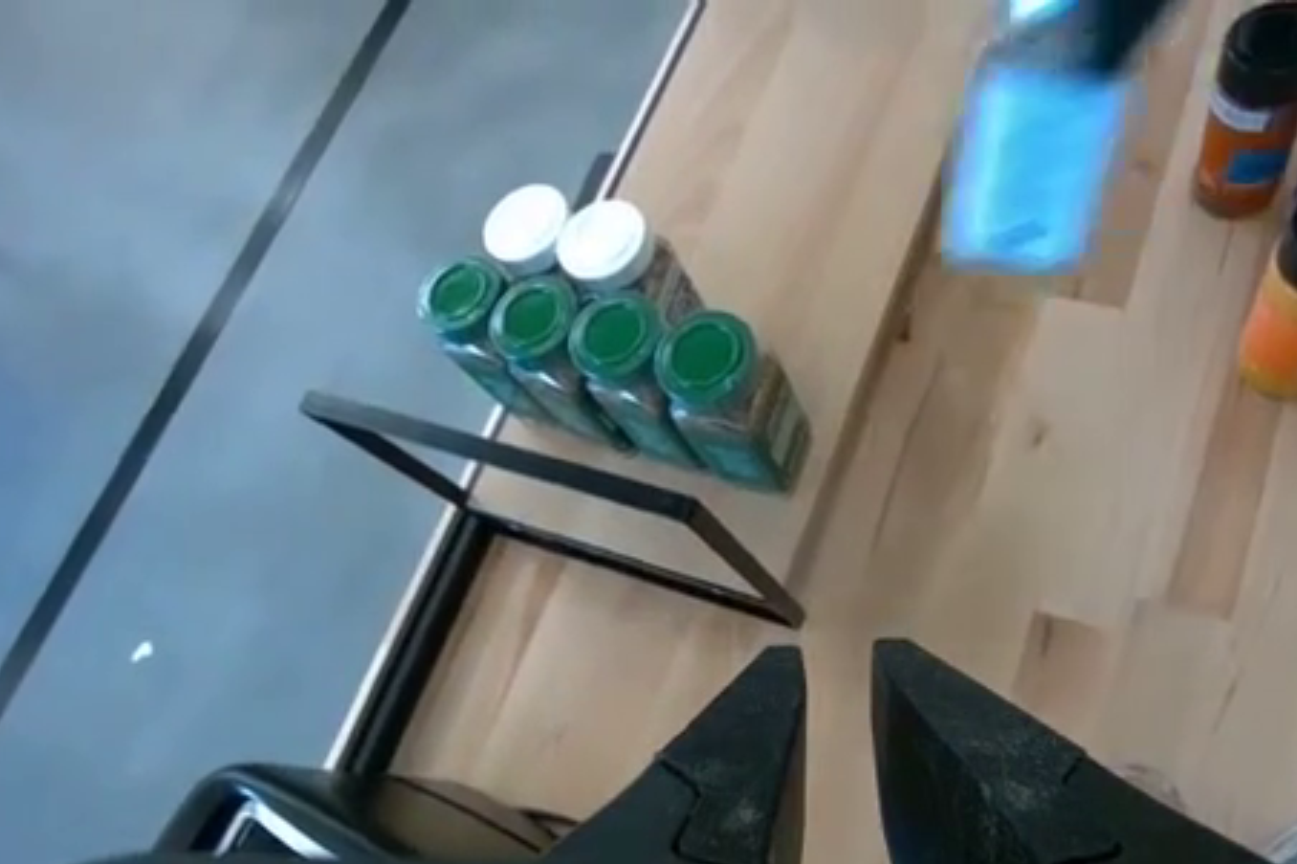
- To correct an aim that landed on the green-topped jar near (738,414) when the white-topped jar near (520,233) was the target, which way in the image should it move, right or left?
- Left.
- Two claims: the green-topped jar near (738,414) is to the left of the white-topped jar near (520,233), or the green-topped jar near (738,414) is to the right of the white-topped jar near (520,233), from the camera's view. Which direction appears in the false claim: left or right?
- Left.
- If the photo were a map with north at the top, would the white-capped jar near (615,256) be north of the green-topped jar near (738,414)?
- Yes.
